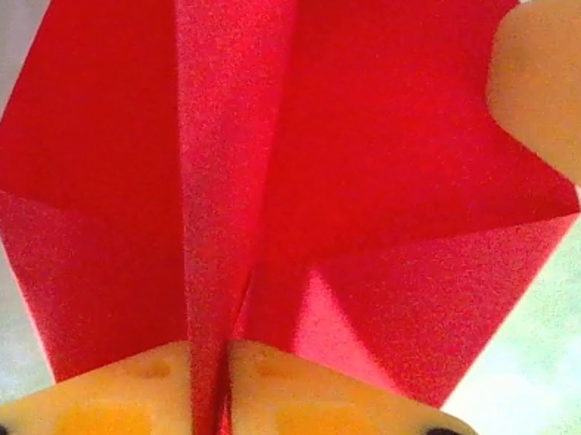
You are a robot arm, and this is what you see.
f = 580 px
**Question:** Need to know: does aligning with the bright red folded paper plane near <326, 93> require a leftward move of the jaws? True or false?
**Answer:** false

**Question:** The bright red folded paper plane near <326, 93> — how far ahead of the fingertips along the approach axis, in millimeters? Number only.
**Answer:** 16

